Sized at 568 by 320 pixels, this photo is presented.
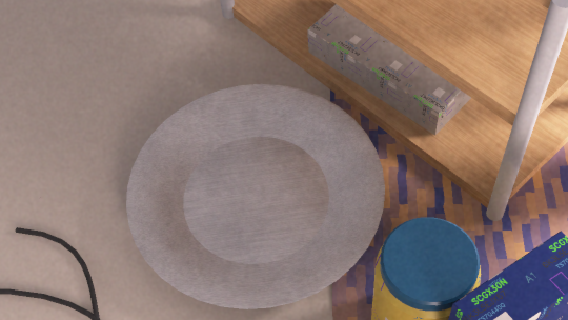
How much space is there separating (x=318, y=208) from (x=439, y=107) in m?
0.151

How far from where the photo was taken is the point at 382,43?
2.808ft

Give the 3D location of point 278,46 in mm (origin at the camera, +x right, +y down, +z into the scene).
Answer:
(-7, -125, 923)

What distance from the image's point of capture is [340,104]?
0.884 m

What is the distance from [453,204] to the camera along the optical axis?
81.3cm

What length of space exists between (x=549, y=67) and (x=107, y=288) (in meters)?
0.444

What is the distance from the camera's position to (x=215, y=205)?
82.4 cm

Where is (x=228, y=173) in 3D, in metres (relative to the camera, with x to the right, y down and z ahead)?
(-0.056, 0.013, 0.843)

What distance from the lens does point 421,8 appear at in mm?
744

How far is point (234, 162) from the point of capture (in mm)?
849

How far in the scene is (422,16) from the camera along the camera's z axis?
0.739m

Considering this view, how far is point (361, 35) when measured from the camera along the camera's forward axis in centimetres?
86.3

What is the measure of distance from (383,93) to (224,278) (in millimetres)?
249

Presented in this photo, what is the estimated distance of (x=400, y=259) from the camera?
0.634m

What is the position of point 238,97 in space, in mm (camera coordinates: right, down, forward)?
(-48, -65, 874)
